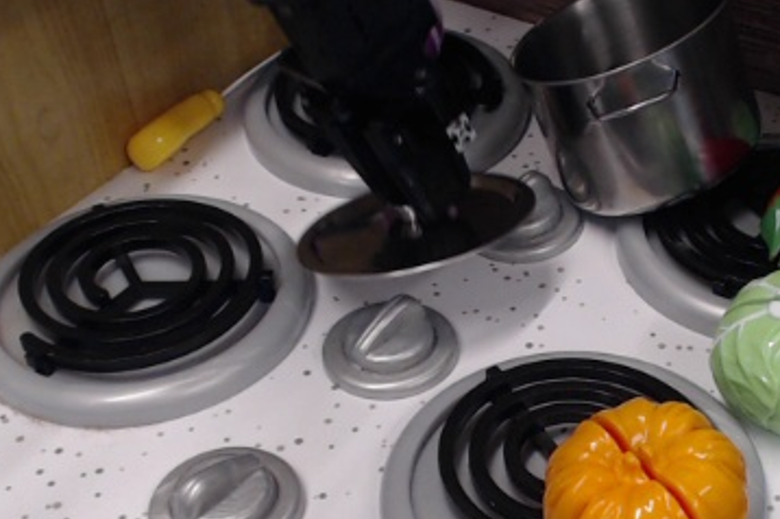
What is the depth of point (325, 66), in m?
0.485
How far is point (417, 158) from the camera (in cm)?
50.0
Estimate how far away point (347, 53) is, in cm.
47.9
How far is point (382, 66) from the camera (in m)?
0.487
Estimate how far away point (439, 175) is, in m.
0.520
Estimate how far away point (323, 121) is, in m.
0.516
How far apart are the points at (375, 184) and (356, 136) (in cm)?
2.2
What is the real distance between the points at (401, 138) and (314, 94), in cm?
6.6
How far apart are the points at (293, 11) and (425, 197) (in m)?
0.084
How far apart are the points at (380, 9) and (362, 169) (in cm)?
6.8
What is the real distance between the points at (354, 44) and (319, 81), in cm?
2.7
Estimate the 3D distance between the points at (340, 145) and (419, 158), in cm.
4.1
